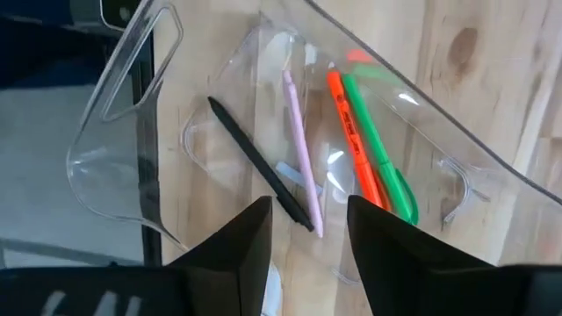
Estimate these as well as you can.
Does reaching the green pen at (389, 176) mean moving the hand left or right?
right

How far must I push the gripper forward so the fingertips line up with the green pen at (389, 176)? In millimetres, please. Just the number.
115

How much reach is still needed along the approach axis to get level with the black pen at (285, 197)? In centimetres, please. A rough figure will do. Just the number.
13

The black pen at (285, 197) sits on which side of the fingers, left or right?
left

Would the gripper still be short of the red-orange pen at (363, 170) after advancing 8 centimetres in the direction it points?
Yes.

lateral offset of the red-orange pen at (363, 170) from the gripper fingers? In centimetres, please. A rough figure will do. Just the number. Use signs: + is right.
5

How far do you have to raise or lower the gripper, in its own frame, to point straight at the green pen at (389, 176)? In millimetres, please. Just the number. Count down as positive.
39

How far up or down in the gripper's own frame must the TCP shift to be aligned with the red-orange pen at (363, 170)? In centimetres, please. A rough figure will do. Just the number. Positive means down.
4

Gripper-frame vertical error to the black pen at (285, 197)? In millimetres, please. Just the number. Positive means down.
68

